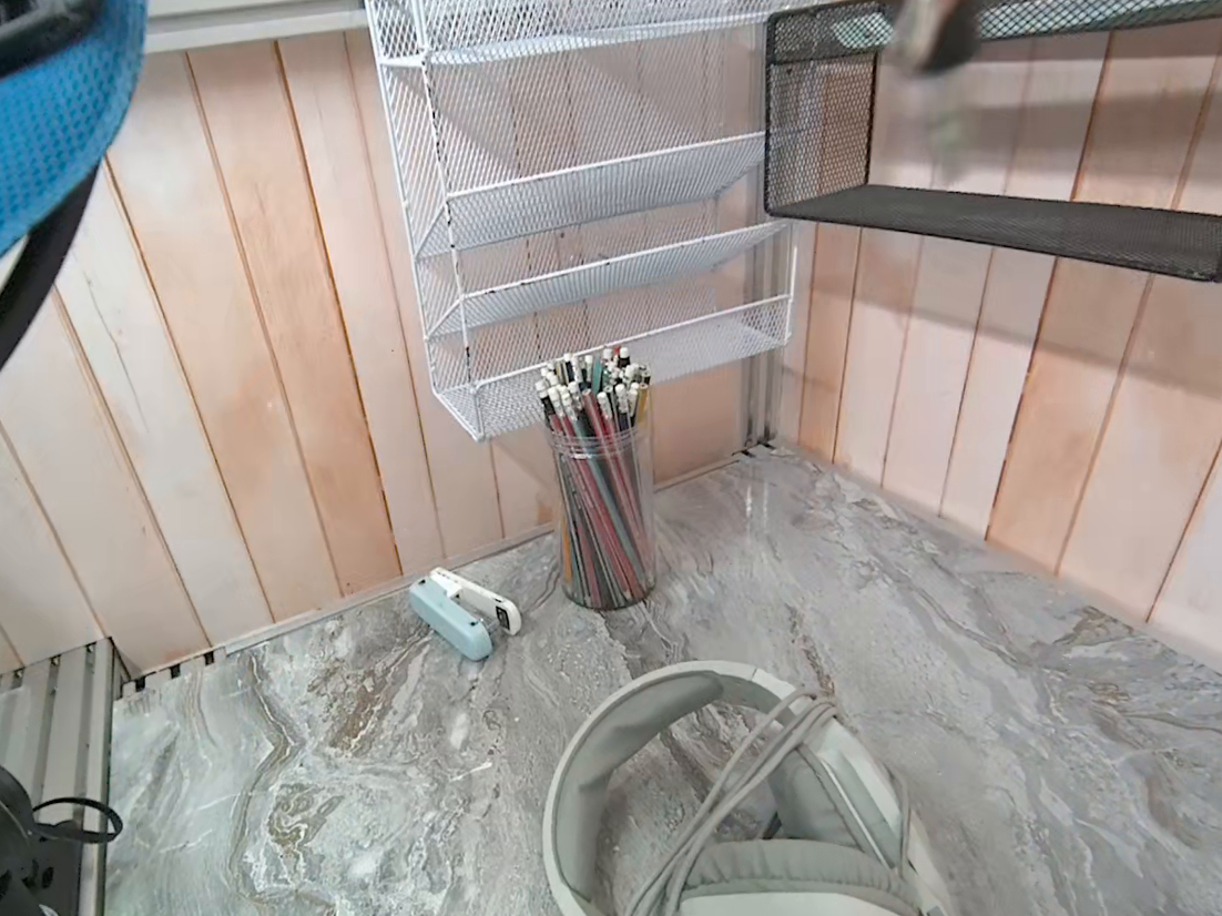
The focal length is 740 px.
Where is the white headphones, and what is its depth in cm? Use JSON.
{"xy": [824, 892], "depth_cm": 29.5}
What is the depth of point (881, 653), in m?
0.55
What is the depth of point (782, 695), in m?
0.41
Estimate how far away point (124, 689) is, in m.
0.66
